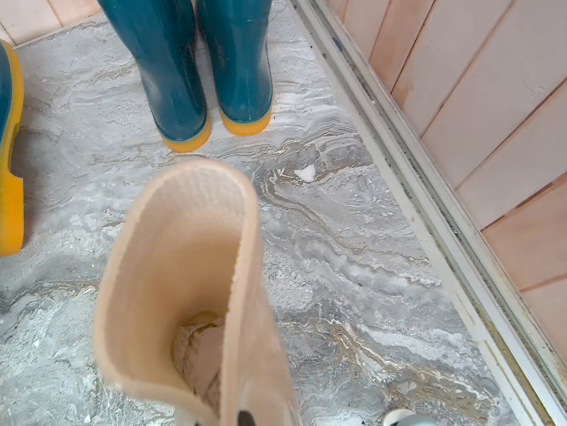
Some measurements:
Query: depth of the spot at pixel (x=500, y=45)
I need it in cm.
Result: 33.5cm.
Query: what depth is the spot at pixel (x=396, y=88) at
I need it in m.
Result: 0.472m.
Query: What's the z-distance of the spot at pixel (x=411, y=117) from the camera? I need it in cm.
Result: 46.4cm.
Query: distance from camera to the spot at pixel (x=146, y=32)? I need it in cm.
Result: 23.8cm.
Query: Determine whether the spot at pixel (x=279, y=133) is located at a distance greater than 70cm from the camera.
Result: No.
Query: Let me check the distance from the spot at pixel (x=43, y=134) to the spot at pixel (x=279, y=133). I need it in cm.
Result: 28.5cm.
